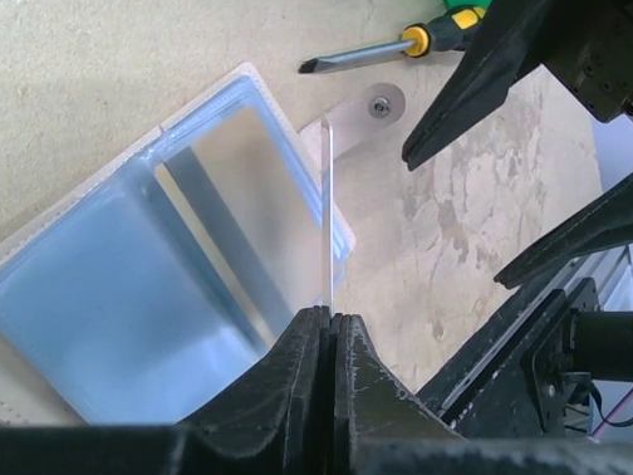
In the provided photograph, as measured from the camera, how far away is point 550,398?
0.44 meters

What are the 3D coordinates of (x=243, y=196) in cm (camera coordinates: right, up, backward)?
(-2.8, 1.6, -21.5)

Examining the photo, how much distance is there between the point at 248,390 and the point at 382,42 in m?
0.27

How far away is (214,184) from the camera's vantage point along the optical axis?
206mm

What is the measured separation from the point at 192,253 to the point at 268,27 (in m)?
0.12

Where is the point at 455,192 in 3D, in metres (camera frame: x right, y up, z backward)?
(0.098, 0.031, -0.372)

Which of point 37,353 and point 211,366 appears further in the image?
point 211,366

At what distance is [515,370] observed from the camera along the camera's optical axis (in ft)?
1.36

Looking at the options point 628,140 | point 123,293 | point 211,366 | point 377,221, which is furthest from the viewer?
point 628,140

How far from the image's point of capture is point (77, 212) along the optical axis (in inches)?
6.85

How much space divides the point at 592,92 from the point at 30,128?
203 millimetres

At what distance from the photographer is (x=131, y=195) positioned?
0.612 ft

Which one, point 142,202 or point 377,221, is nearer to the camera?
point 142,202

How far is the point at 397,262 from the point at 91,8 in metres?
0.20

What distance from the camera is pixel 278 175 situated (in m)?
0.23

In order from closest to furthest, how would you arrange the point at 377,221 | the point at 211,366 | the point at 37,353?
the point at 37,353 → the point at 211,366 → the point at 377,221

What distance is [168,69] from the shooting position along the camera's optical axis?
8.28 inches

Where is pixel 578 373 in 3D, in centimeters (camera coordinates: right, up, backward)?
(22.2, -11.6, -44.0)

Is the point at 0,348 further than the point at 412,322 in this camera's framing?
No

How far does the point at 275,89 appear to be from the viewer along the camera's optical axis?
25.2cm

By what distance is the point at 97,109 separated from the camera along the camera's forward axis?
189 mm

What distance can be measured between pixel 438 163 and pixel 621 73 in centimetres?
17.1
